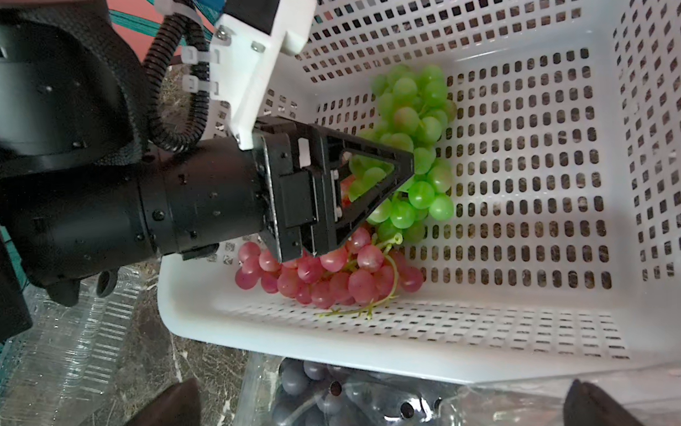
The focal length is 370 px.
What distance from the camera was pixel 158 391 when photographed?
0.428 metres

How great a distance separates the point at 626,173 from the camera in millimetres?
226

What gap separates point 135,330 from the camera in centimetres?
47.2

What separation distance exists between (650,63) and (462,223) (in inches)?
5.89

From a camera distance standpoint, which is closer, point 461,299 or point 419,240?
point 461,299

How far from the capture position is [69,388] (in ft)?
1.563

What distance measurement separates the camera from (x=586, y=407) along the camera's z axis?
83mm

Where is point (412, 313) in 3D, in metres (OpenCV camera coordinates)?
(0.047, 0.059, 0.236)

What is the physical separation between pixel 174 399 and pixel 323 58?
314mm

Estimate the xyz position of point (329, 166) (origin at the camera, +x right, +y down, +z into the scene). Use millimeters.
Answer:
(-5, -23, 195)

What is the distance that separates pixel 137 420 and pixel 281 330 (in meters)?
0.149

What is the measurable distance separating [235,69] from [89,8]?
0.059 m

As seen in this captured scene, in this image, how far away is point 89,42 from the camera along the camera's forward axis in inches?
5.09

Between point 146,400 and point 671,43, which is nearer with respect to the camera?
point 671,43

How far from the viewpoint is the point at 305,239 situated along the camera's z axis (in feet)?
0.668

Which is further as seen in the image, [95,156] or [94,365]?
[94,365]

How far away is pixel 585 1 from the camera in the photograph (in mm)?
235

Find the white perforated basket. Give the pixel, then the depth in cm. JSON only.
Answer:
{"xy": [483, 341], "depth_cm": 18.2}
